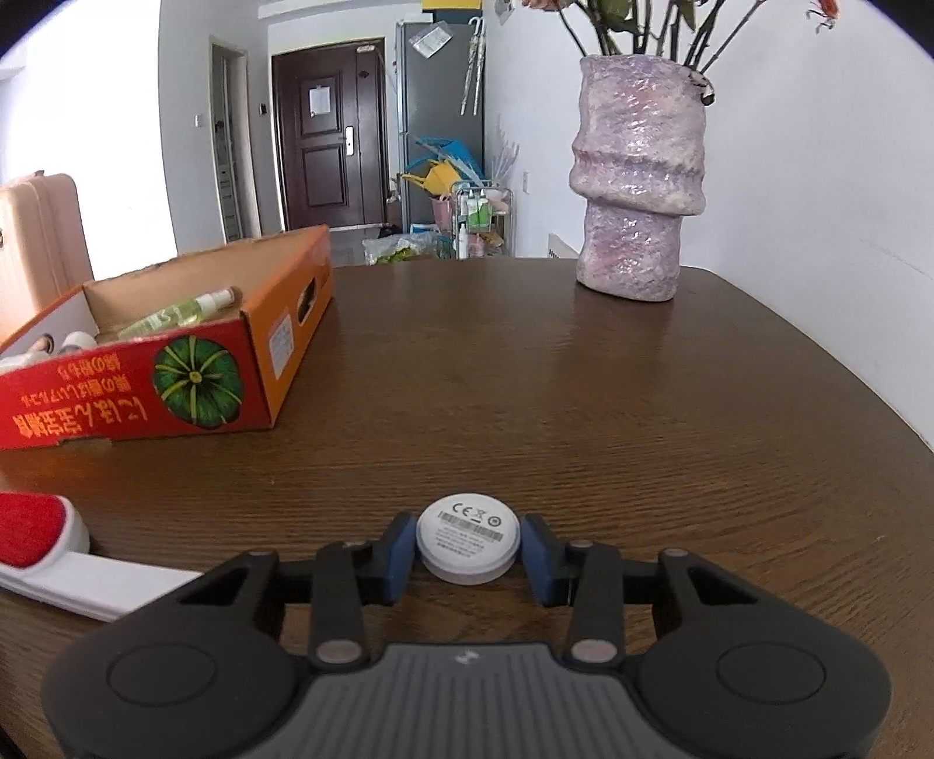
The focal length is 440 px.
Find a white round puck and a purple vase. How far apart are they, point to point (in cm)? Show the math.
White round puck: at (468, 533), depth ≈ 14.0 cm
Purple vase: at (637, 149), depth ≈ 29.6 cm
Difference across the image ≈ 30.4 cm
Depth difference = 29.6 − 14.0 = 15.6 cm
Straight-line distance = √(difference across the image² + depth difference²) = √(30.4² + 15.6²) = 34.2 cm
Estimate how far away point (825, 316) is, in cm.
33.5
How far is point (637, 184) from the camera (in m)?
0.314
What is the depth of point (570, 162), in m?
1.063
